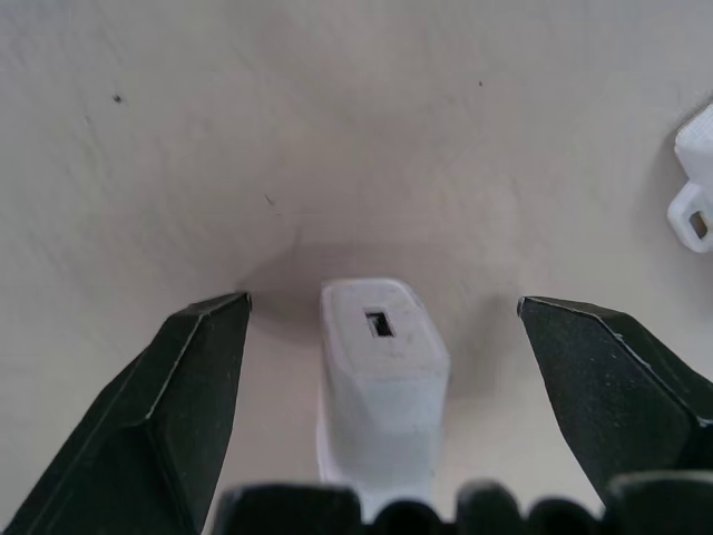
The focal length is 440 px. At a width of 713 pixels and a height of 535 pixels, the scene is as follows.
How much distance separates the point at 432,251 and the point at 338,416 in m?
0.046

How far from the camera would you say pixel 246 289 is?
0.102 metres

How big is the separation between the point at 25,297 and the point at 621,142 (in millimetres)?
141

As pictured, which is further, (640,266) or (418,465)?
(640,266)

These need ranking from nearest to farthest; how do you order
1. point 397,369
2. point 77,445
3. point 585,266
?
1. point 77,445
2. point 397,369
3. point 585,266

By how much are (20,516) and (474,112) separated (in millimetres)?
101

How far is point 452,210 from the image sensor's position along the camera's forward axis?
104 millimetres

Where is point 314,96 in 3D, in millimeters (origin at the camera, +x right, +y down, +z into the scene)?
(-7, -34, 88)

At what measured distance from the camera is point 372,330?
88 mm

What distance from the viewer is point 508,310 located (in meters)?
0.117

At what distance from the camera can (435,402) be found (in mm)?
80

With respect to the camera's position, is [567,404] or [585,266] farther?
[585,266]

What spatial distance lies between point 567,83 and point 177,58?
8.1cm

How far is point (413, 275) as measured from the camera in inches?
4.29

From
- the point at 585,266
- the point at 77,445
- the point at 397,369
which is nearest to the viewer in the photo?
the point at 77,445

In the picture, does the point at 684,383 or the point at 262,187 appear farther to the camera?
the point at 262,187

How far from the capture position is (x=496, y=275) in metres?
0.113

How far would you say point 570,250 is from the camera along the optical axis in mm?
114

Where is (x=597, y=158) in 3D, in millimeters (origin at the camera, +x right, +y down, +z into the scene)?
(60, -26, 106)

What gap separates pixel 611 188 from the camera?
4.34 inches

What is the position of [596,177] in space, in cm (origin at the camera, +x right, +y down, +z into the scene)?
(6.1, -2.2, 10.8)

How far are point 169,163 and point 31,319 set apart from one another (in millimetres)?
48

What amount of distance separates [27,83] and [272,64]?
44 mm
